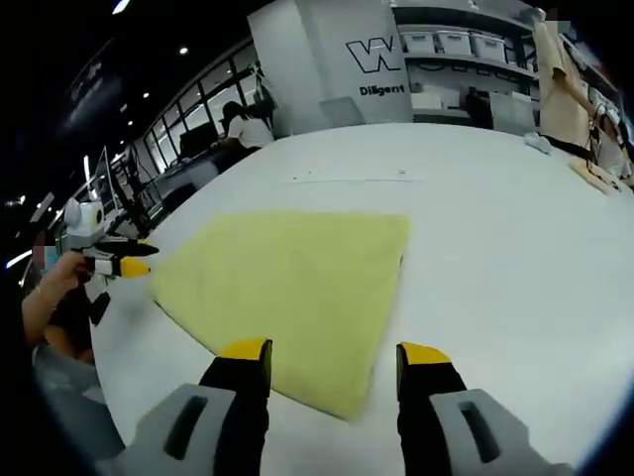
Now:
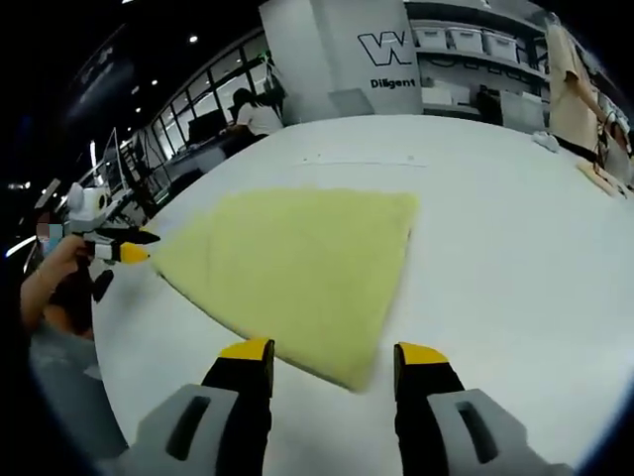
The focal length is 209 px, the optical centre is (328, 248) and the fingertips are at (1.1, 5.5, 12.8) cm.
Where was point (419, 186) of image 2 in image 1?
[412, 201]
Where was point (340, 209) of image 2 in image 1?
[332, 233]
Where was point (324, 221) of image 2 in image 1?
[316, 246]
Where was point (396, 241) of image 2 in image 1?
[389, 265]
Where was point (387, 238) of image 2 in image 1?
[380, 264]
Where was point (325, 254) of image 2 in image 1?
[317, 281]
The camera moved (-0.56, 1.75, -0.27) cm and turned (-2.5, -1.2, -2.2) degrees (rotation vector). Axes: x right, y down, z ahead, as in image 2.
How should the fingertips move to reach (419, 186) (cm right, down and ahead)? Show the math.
Same point in image 1: (412, 201)
Lens distortion: too large to triangulate
Depth by eye: about 26.6 cm
Right of the camera: about 12.8 cm
Down from the camera: about -8.7 cm
Offset = (right, down, depth) - fingertips = (12.8, -8.7, 26.6) - (1.1, 5.5, 12.8) = (11.7, -14.2, 13.8) cm
Is that point where the fingertips would close? no
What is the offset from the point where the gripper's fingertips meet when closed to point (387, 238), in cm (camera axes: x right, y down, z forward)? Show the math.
Same point in image 1: (380, 264)
Lens distortion: small
With the camera's turn undone = (380, 264) rotated by (2.5, 1.2, 2.2) degrees = (384, 257)
Parallax in y = 257 - 238 = 19 px
Pixels from centre = 257 - 248 = 9 px
Depth = (focal length * move down - pixels from centre * move ahead) / parallax = (209 * 1.75 - 9 * (-0.27)) / 19 = (365.75 - (-2.43)) / 19 = 368.18 / 19 = 19.4 cm
Right of the camera = (x - centre x) * depth / focal length = (387 - 328) * 19.4 / 209 = 5.5 cm
Down from the camera = (y - centre y) * depth / focal length = (238 - 248) * 19.4 / 209 = -0.9 cm
Offset = (right, down, depth) - fingertips = (5.5, -0.9, 19.4) - (1.1, 5.5, 12.8) = (4.4, -6.4, 6.6) cm
Is that point where the fingertips would close? no
